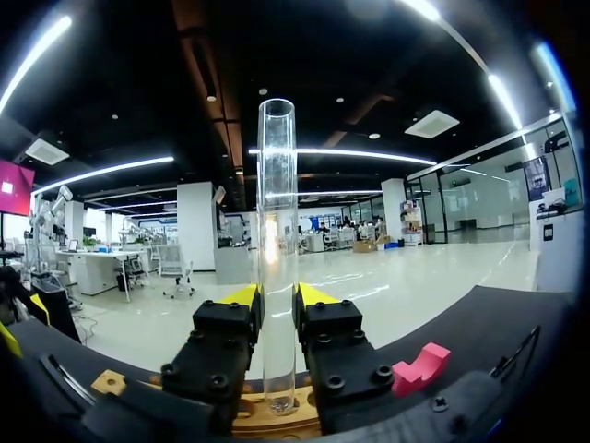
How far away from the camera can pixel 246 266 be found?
3.68 m

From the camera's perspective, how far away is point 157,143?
2985 mm

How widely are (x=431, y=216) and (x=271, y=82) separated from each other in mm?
5438

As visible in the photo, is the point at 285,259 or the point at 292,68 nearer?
the point at 285,259

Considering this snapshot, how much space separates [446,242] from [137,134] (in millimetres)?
7581

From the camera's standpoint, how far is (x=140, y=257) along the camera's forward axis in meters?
3.09

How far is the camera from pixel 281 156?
97 millimetres

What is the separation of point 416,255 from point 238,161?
4.97 m

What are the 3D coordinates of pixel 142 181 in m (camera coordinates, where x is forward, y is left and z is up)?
(4.486, 4.052, 0.949)

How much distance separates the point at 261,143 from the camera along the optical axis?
99 millimetres

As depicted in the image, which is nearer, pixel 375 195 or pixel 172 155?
pixel 172 155

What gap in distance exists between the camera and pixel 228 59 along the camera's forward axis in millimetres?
1770

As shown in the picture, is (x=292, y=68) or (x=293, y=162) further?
(x=292, y=68)

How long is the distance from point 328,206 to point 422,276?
395.0cm

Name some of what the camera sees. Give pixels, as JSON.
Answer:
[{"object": "clear glass test tube", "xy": [277, 232]}, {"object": "wooden rack", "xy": [274, 417]}, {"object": "pink block", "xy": [420, 367]}]

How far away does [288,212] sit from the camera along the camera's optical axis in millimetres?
95

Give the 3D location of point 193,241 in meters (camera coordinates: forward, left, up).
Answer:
(4.569, 2.297, -0.689)

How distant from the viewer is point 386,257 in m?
4.51
